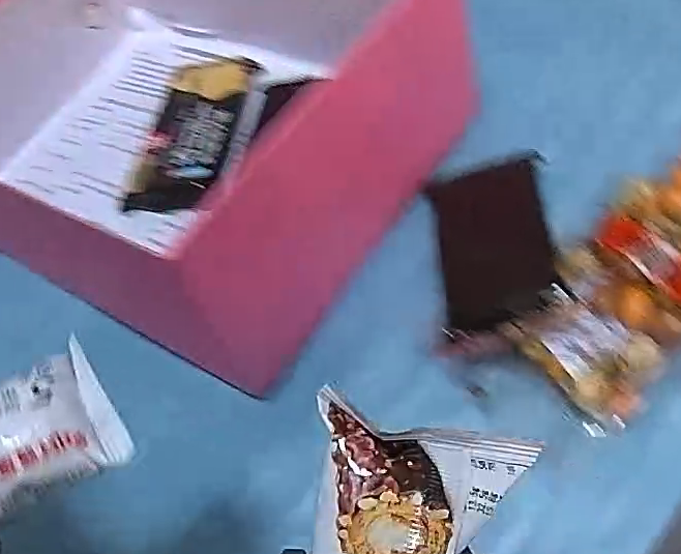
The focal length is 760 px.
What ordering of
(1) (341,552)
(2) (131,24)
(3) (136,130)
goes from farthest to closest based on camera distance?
(2) (131,24) > (3) (136,130) > (1) (341,552)

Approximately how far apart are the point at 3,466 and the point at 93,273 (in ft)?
0.602

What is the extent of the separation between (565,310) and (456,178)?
0.100 metres

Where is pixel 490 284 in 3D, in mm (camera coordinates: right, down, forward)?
(61, 2, 316)

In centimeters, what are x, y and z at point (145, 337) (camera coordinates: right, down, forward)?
(-10.1, 2.9, 39.1)

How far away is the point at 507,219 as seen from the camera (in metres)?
0.341

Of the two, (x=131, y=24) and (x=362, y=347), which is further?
(x=131, y=24)

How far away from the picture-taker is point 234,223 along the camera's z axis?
286 mm

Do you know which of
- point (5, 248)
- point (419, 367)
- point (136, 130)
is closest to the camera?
point (419, 367)

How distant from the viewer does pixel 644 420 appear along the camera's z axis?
29.5 centimetres

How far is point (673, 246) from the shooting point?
0.313m

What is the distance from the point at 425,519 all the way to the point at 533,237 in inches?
8.35

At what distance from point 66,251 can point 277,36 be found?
0.674ft

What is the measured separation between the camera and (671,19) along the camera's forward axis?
439 millimetres

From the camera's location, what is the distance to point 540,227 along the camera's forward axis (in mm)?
327

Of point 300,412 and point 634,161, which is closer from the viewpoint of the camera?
point 300,412

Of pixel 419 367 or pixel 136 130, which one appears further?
pixel 136 130

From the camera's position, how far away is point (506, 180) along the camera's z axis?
364mm

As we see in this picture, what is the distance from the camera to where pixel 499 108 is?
424mm

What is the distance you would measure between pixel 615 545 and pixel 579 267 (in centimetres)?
12.4

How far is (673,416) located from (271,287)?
175mm

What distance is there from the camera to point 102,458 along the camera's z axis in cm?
18.0

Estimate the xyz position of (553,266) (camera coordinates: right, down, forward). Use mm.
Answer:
(86, -5, 307)
